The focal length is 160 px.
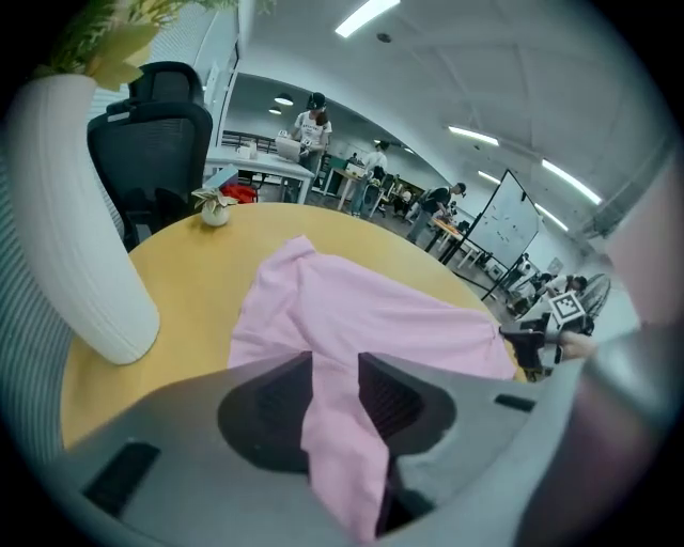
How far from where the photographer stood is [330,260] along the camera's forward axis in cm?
29.9

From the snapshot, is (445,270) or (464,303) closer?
(464,303)

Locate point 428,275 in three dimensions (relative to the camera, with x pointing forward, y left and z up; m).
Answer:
(0.474, -0.283, -0.005)

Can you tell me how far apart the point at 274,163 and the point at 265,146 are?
2.555 m

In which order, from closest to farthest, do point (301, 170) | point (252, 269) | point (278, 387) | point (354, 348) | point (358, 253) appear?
point (278, 387) < point (354, 348) < point (252, 269) < point (358, 253) < point (301, 170)

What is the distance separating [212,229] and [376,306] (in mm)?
373

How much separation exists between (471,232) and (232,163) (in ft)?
7.534

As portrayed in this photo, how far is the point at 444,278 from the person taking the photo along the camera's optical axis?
510 mm

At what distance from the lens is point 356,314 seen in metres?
0.238

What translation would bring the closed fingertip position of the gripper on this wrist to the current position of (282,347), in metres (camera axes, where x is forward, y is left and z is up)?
(0.057, 0.072, -0.030)

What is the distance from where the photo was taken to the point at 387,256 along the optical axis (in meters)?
0.468

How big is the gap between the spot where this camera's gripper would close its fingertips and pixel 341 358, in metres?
0.080

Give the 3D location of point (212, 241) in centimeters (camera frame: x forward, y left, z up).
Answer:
(26.2, 24.7, 6.2)

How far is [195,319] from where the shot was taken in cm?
15.2

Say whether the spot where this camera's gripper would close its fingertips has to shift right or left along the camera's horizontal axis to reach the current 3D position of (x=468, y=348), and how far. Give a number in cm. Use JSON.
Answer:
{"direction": "right", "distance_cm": 25.1}

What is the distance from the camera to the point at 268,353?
0.158m

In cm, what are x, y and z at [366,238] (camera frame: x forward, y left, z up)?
(52.0, -8.8, 11.5)

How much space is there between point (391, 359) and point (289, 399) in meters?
0.063

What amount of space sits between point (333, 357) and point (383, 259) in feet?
1.083

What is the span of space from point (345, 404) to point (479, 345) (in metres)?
0.322

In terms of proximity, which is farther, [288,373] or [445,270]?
[445,270]

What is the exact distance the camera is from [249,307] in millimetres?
196

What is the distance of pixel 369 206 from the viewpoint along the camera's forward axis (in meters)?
3.387

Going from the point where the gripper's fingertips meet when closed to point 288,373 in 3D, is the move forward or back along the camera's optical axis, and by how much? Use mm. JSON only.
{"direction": "back", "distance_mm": 38}

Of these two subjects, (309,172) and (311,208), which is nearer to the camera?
(311,208)

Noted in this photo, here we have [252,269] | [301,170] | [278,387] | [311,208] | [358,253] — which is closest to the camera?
[278,387]

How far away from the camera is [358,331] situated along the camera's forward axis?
0.215 meters
